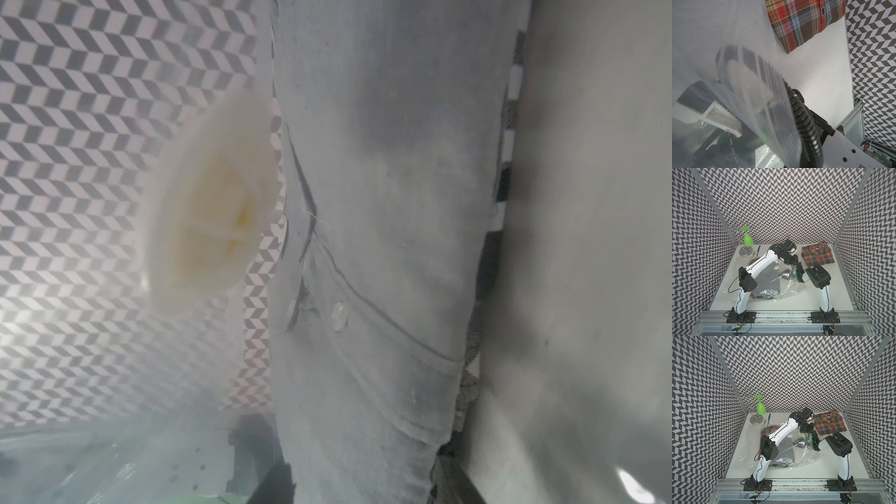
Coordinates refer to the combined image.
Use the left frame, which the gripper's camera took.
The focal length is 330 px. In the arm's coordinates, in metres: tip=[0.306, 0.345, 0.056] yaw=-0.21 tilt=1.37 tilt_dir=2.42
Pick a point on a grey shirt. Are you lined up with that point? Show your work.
Grey shirt: pixel (383, 181)
Going straight down, the gripper lands at: (479, 452)
Error right in the image ≈ -0.002 m
Error up in the image ≈ 0.079 m
Image right, in the arm's axes = (cos(yaw), sin(yaw)) = (cos(-0.21), sin(-0.21)) = (0.978, -0.208)
Image up, in the arm's axes = (-sin(yaw), cos(yaw)) = (0.208, 0.978)
Move = error right × image right + error up × image up = -0.002 × (0.978, -0.208) + 0.079 × (0.208, 0.978) = (0.014, 0.078) m
New position = tip + move = (0.306, 0.345) + (0.014, 0.078) = (0.320, 0.423) m
Length of the move = √(0.014² + 0.078²) = 0.079 m
Lined up (within 0.02 m)? 0.079 ≥ 0.02, so no
